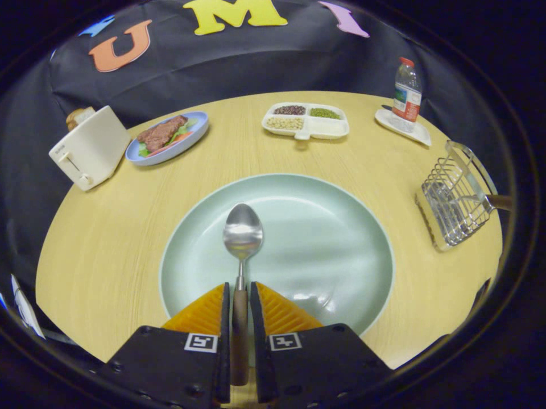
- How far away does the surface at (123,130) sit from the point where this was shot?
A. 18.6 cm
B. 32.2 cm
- B
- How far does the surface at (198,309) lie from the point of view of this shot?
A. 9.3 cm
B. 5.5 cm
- A
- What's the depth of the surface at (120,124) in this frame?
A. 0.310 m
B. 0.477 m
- A
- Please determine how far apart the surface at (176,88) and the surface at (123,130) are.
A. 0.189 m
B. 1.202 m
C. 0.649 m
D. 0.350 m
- D
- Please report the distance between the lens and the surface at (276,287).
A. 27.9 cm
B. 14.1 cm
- B
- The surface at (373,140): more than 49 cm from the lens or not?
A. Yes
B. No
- B
